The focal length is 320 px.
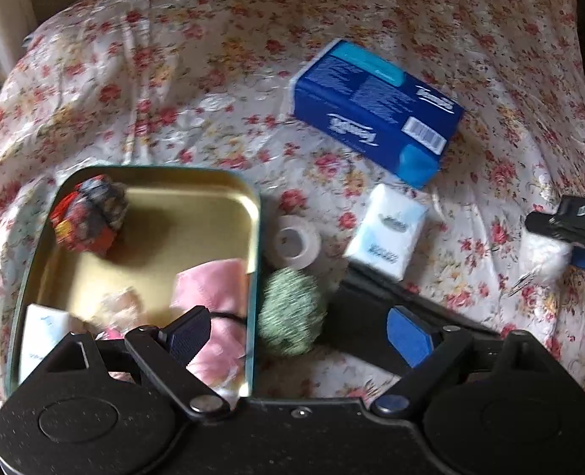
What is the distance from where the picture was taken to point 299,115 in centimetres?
31.1

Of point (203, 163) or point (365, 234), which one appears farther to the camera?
point (203, 163)

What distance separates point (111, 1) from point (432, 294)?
1.679 ft

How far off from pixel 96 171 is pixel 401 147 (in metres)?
0.287

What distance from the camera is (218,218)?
0.272 m

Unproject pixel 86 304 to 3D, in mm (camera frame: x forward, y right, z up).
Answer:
(229, -180, -58)

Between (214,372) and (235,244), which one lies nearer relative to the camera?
(214,372)

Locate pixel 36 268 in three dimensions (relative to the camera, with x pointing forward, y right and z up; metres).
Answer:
(0.212, -0.229, -0.028)

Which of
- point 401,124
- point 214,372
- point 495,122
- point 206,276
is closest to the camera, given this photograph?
point 214,372

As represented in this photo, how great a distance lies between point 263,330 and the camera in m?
0.211

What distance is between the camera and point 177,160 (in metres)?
0.294

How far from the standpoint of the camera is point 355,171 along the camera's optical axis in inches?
11.98

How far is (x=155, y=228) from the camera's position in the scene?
264 mm

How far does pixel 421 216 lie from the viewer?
0.265 m

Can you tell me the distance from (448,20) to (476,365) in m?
0.638

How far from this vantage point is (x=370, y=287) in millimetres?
226

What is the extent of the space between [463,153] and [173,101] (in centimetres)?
33.7

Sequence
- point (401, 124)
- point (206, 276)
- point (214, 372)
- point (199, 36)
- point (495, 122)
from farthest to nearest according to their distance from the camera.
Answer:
point (495, 122) > point (199, 36) > point (401, 124) > point (206, 276) > point (214, 372)

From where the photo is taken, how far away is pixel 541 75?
0.430 metres

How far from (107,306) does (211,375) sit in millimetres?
95

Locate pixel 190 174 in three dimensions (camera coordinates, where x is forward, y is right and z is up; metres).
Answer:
(0.266, -0.090, 0.056)

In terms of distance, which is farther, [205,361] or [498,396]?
[205,361]

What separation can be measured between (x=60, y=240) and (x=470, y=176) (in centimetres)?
41.0
